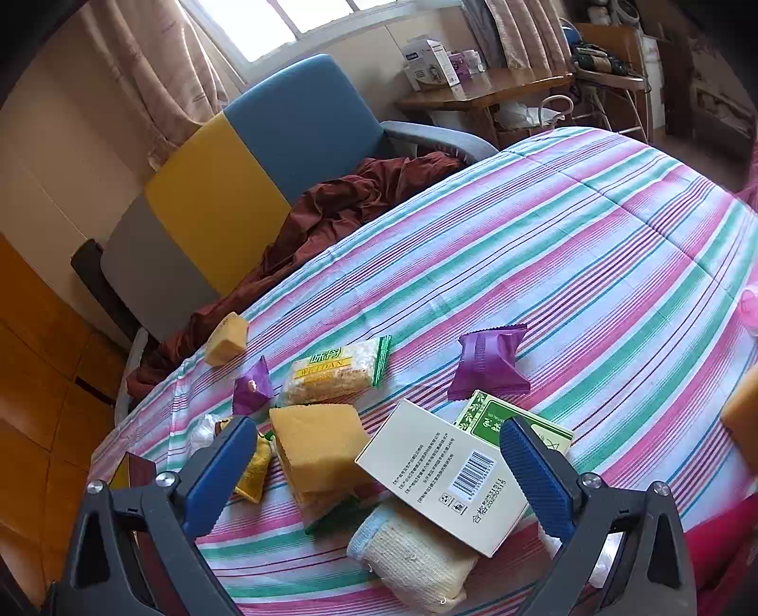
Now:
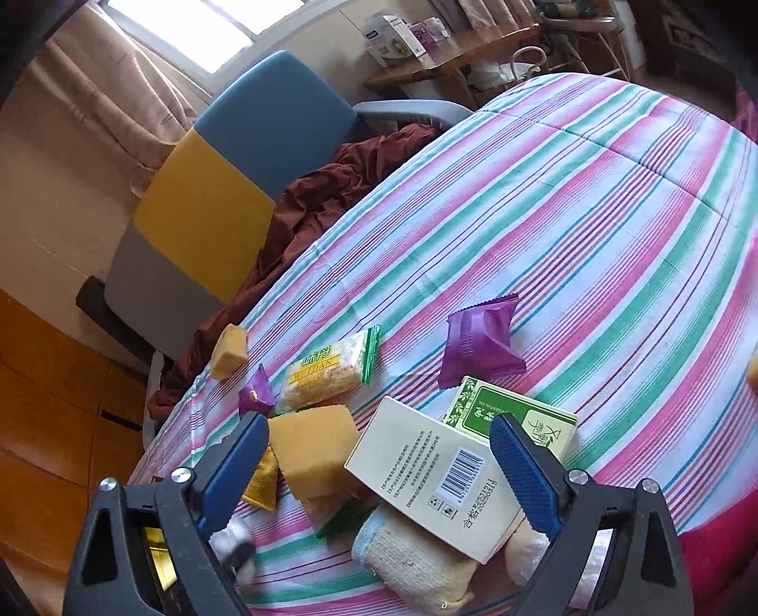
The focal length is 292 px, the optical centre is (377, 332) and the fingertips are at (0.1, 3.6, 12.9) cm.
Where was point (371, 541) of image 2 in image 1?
[372, 537]
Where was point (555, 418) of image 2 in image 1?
[555, 433]
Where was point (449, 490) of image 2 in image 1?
[460, 487]
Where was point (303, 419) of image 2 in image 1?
[312, 413]
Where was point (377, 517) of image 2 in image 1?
[381, 513]
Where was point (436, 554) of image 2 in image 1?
[439, 549]
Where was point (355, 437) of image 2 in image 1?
[363, 435]
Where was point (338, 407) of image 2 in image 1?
[346, 406]
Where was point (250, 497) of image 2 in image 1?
[241, 488]
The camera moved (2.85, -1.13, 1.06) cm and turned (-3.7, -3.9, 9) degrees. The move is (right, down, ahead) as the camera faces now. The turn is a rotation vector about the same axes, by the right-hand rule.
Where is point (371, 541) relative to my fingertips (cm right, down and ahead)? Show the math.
Match in image 1: (372, 537)
Lens distortion: too large to triangulate
Depth ~ 13.7 cm
Right of the camera ~ -0.4 cm
Down from the camera ~ 12.1 cm
From the fingertips = (right, down, depth) - fingertips = (-0.4, 12.1, 13.7) - (0.1, 3.6, 12.9) = (-0.5, 8.5, 0.8) cm
Would closing now pinch that exact spot? no
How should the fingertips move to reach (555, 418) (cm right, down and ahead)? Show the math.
Match in image 1: (555, 433)
Lens distortion: too large to triangulate
Depth ~ 12.0 cm
Right of the camera ~ 8.8 cm
Down from the camera ~ 4.3 cm
From the fingertips = (right, down, depth) - fingertips = (8.8, 4.3, 12.0) - (0.1, 3.6, 12.9) = (8.7, 0.7, -0.9) cm
Would closing now pinch that exact spot? no
